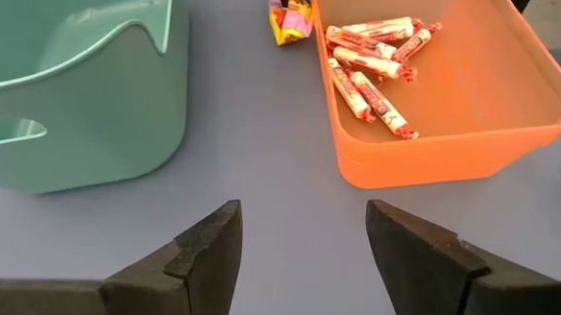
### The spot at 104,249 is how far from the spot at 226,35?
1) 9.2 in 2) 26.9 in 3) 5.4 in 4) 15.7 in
1

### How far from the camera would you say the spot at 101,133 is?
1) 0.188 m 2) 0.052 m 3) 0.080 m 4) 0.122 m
1

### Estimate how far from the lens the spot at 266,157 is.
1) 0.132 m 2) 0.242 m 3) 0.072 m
2

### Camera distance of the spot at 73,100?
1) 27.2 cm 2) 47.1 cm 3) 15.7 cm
3

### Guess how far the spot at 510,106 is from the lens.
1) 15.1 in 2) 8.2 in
2

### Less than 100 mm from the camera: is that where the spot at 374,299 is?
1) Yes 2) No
2

